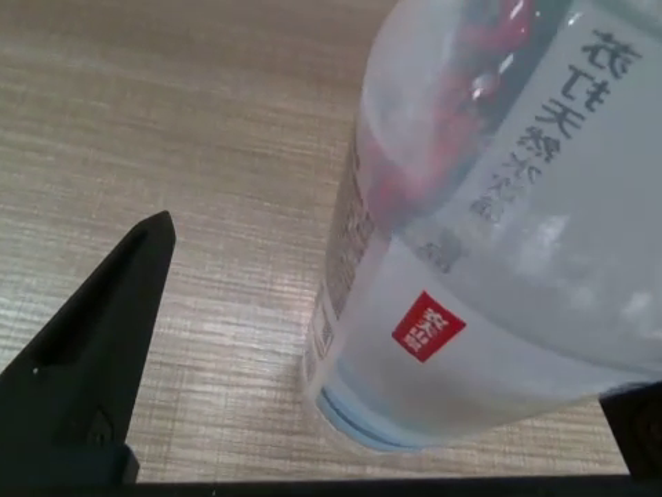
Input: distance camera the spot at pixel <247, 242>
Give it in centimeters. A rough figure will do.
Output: 20
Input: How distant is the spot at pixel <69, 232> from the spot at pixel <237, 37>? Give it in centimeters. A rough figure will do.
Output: 15
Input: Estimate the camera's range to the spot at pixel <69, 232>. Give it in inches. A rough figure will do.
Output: 7
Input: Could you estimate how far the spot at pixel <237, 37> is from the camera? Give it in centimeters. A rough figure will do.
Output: 26
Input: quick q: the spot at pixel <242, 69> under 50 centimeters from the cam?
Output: Yep
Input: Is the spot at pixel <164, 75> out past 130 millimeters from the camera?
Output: Yep
